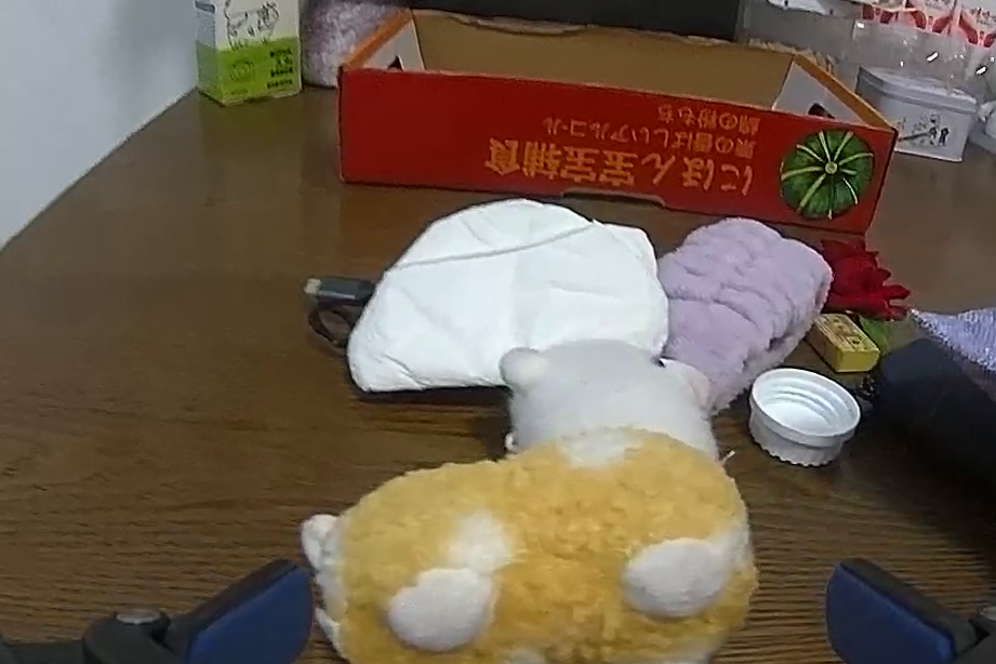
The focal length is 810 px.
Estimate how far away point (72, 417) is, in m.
0.256
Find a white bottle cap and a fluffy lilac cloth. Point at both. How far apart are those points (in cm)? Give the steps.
White bottle cap: pixel (802, 413), depth ≈ 28.0 cm
Fluffy lilac cloth: pixel (741, 295), depth ≈ 28.8 cm
Gap across the image ≈ 4.7 cm
Depth gap = 28.8 − 28.0 = 0.8 cm
Distance = √(gap across the image² + depth gap²) = √(4.7² + 0.8²) = 4.8 cm
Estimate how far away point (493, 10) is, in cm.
61.3
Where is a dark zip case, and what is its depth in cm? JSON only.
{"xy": [986, 436], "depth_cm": 26.0}
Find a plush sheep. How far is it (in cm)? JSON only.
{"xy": [542, 568], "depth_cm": 16.7}
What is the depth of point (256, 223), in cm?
40.2
